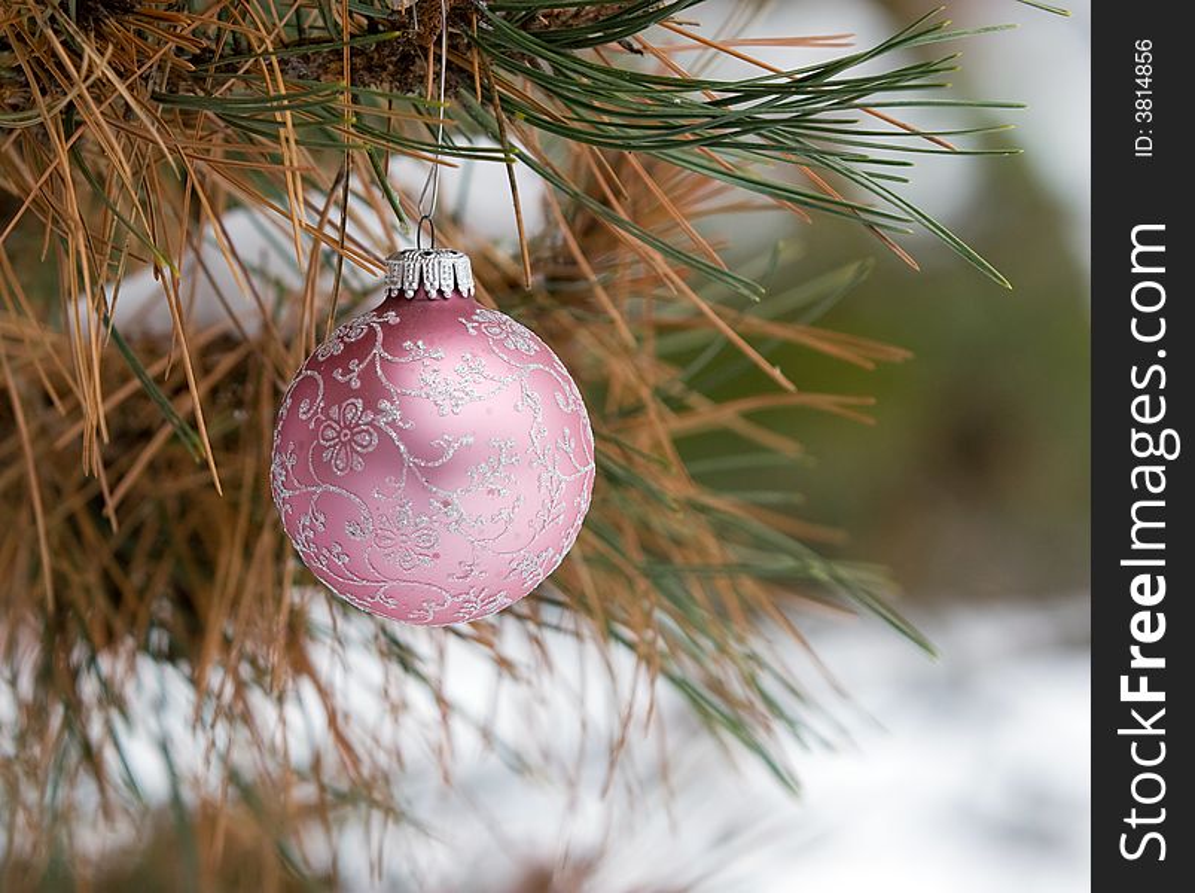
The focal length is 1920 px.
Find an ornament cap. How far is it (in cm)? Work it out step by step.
Location: (429, 273)
Edge pixels: (386, 273), (472, 274)
Apparent size = √((472 - 386)² + (274 - 273)²) = 86 px
True size ≈ 1.9 cm
Depth = focal length · true size / apparent size = 1920 · 1.9 / 86 = 42.4 cm
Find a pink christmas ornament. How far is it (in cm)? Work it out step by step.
Location: (432, 453)
Edge pixels: (432, 250), (432, 622)
Apparent size = 622 - 250 = 372 px
True size ≈ 7.8 cm
Depth = focal length · true size / apparent size = 1920 · 7.8 / 372 = 40.3 cm
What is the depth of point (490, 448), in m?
0.403
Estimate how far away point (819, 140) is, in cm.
39.7
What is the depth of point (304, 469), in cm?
40.5
